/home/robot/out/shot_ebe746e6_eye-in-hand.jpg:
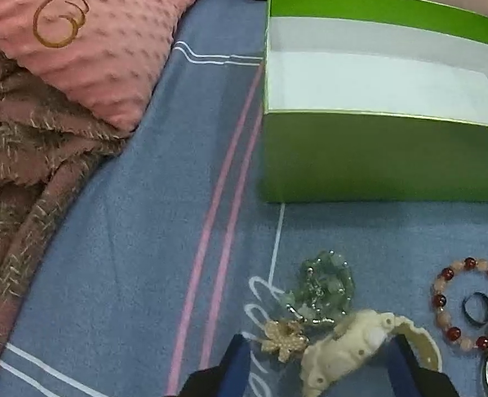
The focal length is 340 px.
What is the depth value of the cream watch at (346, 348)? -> 118 mm
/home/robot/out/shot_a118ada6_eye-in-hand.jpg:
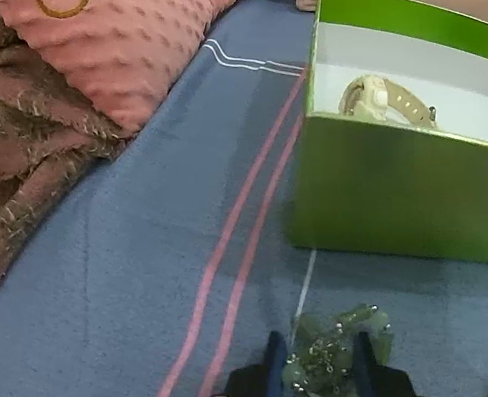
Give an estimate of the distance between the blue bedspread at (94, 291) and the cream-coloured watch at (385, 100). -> 174 mm
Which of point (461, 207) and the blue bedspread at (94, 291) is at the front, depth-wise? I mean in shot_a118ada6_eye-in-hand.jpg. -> Point (461, 207)
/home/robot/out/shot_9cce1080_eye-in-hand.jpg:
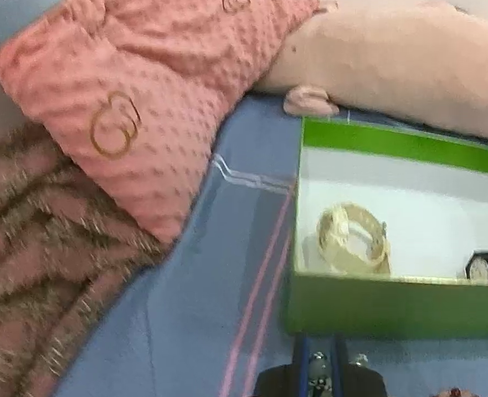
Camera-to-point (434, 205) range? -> 340 mm
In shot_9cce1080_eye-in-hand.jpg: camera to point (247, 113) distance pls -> 510 mm
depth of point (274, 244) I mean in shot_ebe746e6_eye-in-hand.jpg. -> 194 mm
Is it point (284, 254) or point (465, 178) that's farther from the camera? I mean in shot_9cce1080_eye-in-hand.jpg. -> Point (465, 178)
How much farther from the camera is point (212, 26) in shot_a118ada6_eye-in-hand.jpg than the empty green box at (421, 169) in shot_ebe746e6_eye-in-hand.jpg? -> 152 mm
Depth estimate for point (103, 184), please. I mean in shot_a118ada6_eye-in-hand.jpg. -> 188 mm
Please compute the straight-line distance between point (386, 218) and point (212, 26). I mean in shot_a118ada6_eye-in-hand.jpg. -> 294 mm
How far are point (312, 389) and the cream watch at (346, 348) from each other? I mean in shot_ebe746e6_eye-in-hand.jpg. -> 22 mm
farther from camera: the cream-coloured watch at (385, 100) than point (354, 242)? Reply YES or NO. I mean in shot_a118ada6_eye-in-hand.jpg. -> YES
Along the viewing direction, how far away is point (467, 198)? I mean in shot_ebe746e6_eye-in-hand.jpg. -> 197 mm
